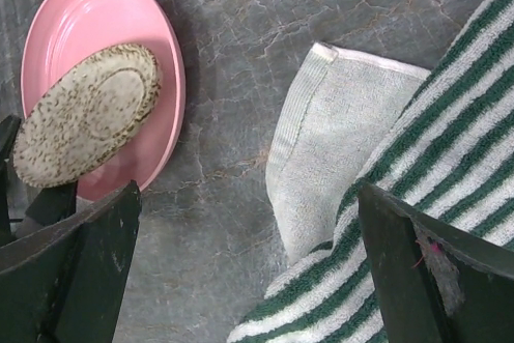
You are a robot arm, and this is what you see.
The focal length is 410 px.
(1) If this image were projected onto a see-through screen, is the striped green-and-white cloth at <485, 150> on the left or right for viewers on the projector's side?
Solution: Right.
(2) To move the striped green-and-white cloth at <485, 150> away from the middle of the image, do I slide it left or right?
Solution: Right.
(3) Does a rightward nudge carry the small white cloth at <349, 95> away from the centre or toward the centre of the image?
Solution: Away from the centre.
